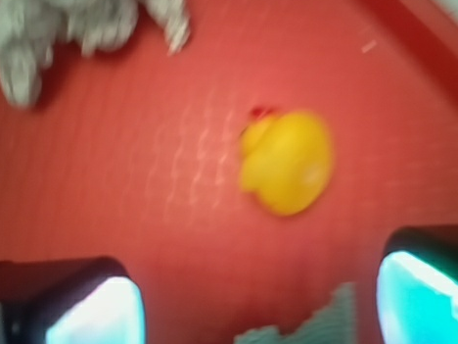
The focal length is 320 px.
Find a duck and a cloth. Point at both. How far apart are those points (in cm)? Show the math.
Duck: at (288, 162), depth ~ 9.5 cm
Cloth: at (288, 342), depth ~ 10.2 cm
Difference in the image plane ~ 5.9 cm
Depth difference = 10.2 - 9.5 = 0.7 cm
Total distance = sqrt(difference in the image plane**2 + depth difference**2) = sqrt(5.9**2 + 0.7**2) = 5.9 cm
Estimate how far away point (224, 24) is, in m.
0.129
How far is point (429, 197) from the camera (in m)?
0.115
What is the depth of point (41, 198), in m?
0.114
